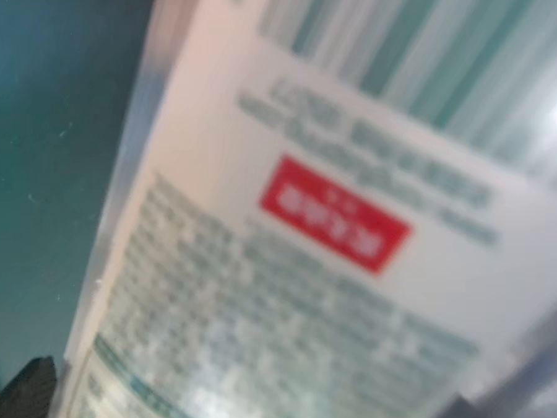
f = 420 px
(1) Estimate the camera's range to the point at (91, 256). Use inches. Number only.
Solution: 6
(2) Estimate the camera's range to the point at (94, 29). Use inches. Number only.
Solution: 4
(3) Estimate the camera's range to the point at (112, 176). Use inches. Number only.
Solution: 5
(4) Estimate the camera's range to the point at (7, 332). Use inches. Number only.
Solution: 8
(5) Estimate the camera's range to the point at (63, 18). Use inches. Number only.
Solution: 4
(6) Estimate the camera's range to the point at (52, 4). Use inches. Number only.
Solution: 4
